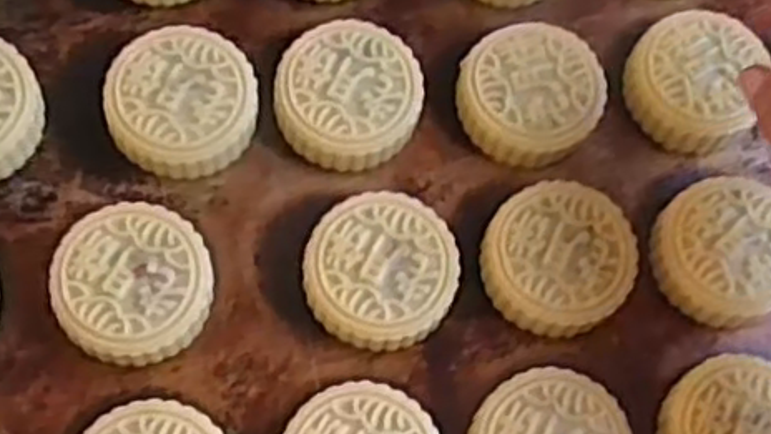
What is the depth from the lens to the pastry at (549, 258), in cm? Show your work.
Edge pixels: (479, 260), (639, 260)
True span across the line of sight ≈ 7.7 cm
Apparent span = 639 - 479 = 160 px
Focal length ≈ 1060 px
Distance from the camera = focal length × true span / apparent span = 1060 × 7.7 / 160 = 51.0 cm
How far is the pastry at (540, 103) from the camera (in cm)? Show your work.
Edge pixels: (455, 95), (607, 95)
True span across the line of sight ≈ 7.6 cm
Apparent span = 607 - 455 = 152 px
Distance from the camera = focal length × true span / apparent span = 1060 × 7.6 / 152 = 53.0 cm
